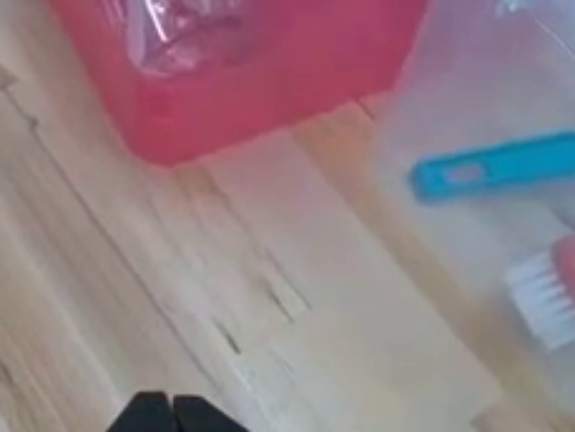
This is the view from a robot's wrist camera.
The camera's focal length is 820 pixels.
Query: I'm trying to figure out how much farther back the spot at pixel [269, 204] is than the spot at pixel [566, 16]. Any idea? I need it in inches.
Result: 4.9
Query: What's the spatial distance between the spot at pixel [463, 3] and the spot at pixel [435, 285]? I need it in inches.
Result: 4.9
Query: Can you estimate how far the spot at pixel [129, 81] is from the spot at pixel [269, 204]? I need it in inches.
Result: 3.2
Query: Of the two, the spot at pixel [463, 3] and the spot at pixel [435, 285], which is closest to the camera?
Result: spot at pixel [463, 3]
